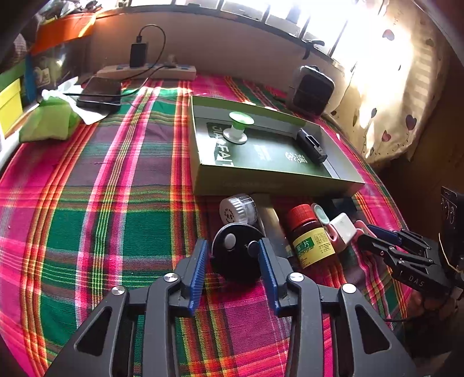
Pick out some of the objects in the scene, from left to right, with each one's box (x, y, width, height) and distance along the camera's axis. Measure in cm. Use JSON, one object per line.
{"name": "black smartphone", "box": [77, 76, 45, 36], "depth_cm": 20.6}
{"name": "white power strip", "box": [96, 64, 100, 16], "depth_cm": 28.1}
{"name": "green cardboard box", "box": [188, 96, 176, 101], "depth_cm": 22.2}
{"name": "black round disc", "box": [211, 223, 53, 60], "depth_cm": 11.4}
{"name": "white capped plastic container", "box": [219, 194, 39, 31], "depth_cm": 12.9}
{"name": "green and white knob", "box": [223, 112, 31, 32], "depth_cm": 22.2}
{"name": "black speaker", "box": [286, 66, 49, 51], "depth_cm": 36.7}
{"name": "brown medicine bottle", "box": [287, 204, 48, 65], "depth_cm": 12.9}

